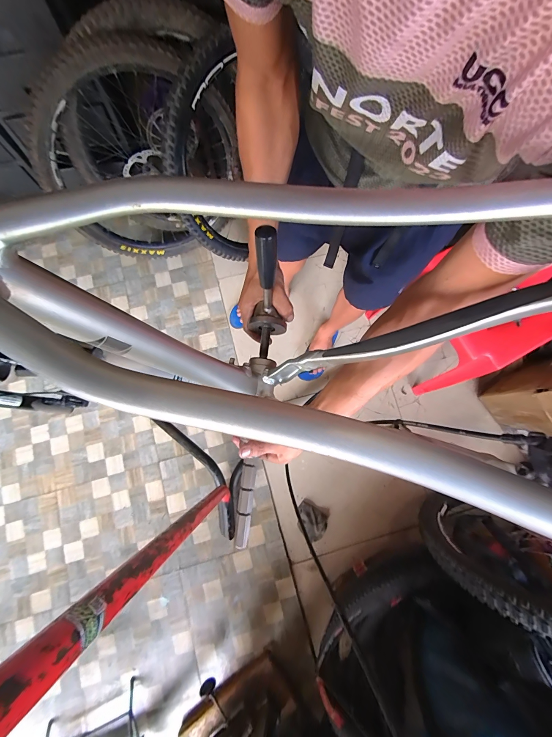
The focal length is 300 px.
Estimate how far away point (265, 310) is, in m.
0.41
